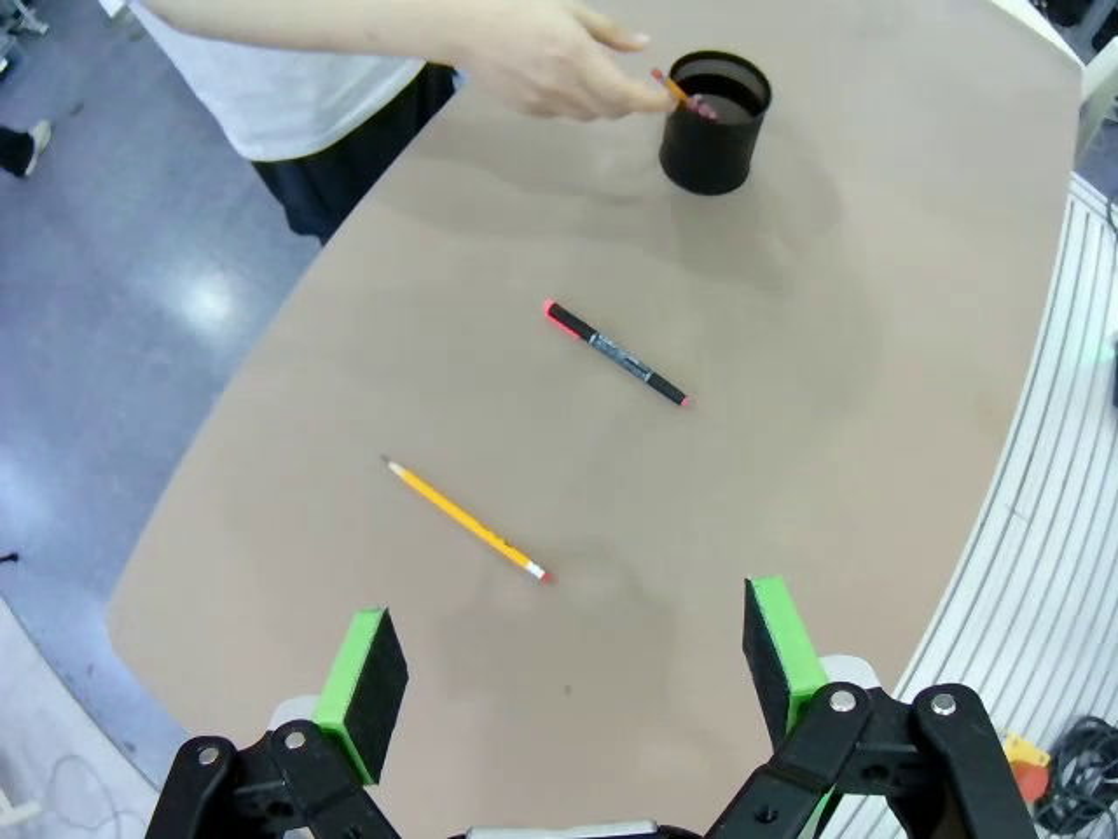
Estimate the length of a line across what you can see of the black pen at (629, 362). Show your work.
Actual size ≈ 13.5 cm
Endpoints: (545, 306), (689, 402)
Size in pixels = sqrt((689 - 545)^2 + (402 - 306)^2) = 173 px
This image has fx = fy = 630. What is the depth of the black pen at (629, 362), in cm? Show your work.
Depth = focal length * actual size / size in pixels = 630 * 13.5 / 173 = 49.2 cm
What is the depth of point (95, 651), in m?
1.42
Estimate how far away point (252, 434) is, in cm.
50.1
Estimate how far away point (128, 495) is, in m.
1.51
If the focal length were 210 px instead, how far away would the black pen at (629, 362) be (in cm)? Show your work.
Depth = focal length * actual size / size in pixels = 210 * 13.5 / 173 = 16.4 cm
